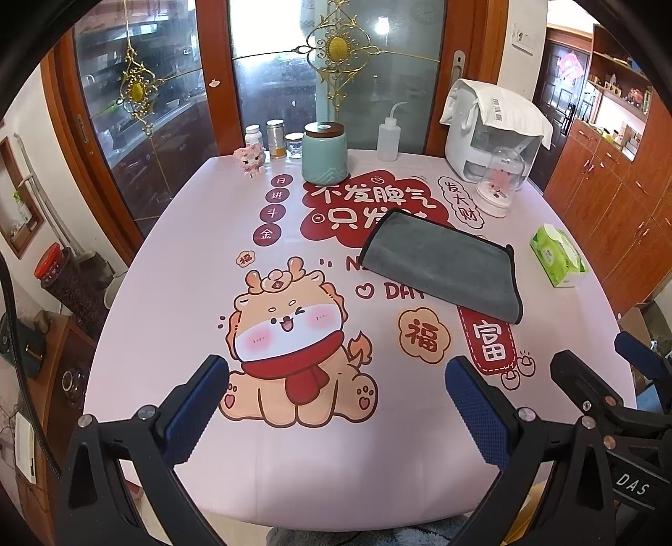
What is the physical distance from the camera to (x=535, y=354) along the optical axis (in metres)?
0.331

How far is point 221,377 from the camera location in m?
0.099

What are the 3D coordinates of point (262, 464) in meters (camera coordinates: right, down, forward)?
(-0.087, 0.220, 0.251)

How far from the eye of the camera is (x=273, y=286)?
1.352 ft

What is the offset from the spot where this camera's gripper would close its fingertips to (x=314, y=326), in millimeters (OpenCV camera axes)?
(-28, 26, 239)

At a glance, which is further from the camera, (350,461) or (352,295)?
(352,295)

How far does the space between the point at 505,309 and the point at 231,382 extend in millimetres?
436

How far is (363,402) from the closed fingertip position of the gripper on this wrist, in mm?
212

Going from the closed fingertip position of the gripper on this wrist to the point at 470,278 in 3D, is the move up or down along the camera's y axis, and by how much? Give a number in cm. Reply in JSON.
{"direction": "up", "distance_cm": 4.5}

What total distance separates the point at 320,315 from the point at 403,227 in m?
0.246

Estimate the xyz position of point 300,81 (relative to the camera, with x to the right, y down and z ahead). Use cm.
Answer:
(-9.8, -59.4, 58.1)

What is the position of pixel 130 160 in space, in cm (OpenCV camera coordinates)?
(-87.0, -53.1, 75.2)

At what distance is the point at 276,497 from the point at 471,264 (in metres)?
0.485

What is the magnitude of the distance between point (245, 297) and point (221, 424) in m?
0.202

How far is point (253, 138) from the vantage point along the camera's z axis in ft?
2.087

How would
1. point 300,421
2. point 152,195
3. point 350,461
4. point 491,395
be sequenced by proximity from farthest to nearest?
1. point 152,195
2. point 300,421
3. point 350,461
4. point 491,395

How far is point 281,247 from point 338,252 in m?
0.105

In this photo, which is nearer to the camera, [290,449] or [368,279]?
[290,449]

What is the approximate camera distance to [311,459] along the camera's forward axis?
0.259m

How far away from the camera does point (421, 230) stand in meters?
0.487

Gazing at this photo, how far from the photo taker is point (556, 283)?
40.4 cm

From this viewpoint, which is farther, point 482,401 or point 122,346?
point 122,346

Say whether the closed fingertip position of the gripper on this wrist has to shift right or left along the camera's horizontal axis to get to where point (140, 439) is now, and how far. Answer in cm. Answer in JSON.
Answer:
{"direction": "left", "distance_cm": 5.7}

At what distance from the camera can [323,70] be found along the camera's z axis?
1.791 ft

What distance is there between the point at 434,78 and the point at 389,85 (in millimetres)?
146

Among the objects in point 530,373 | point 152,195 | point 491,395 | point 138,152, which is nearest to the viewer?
point 491,395

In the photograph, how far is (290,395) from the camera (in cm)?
30.9
